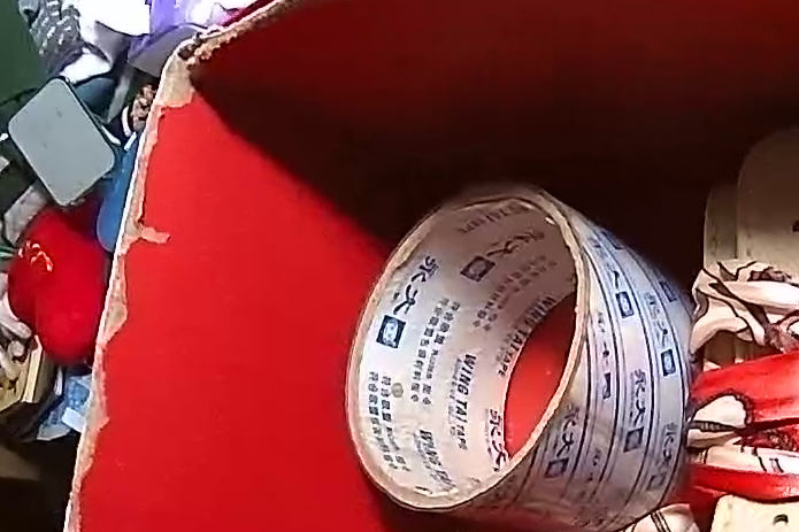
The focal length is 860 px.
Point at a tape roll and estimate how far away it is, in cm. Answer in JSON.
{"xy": [463, 291], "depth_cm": 26.7}
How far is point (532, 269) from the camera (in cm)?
26.4
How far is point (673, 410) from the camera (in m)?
0.220
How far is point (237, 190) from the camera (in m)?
0.257
